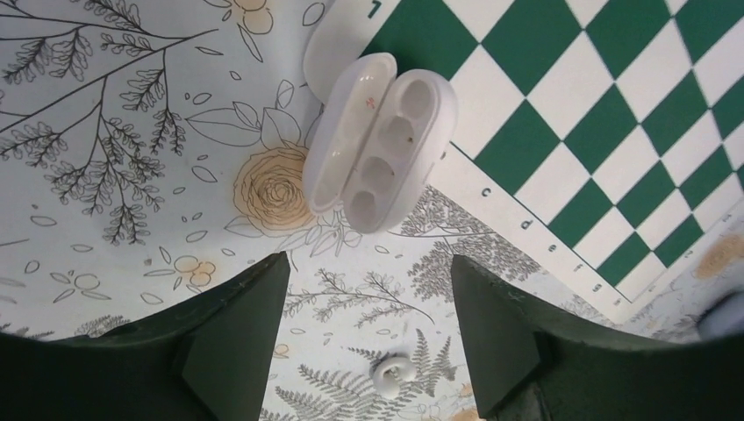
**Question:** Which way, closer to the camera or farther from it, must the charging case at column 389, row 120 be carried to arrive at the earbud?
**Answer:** farther

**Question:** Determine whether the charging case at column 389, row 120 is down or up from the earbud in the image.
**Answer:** up

